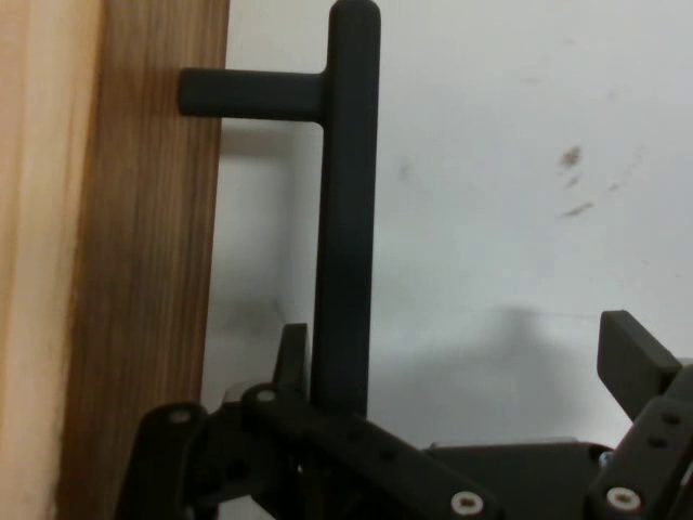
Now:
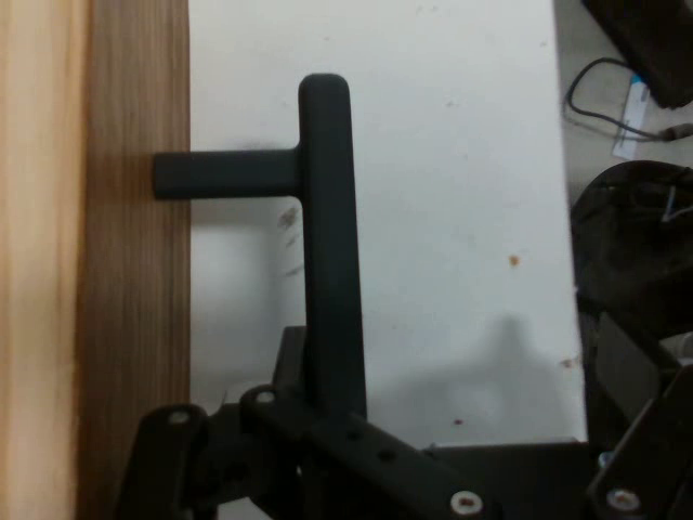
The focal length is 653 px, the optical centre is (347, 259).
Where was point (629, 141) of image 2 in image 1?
out of view
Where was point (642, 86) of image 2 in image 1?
out of view
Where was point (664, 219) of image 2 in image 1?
out of view
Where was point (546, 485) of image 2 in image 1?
on the gripper
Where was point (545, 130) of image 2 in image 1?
out of view
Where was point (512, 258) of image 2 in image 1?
out of view
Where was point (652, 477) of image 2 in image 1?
on the gripper
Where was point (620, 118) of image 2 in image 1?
out of view
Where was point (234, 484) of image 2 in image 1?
on the gripper
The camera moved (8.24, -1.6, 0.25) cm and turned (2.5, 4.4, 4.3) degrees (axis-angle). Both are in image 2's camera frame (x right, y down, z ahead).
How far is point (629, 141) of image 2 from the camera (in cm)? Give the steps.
Match in image 1: out of view, so can't triangulate
Depth by eye ~ 85.7 cm
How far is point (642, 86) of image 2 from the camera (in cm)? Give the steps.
Match in image 1: out of view, so can't triangulate
Depth by eye ~ 87.4 cm
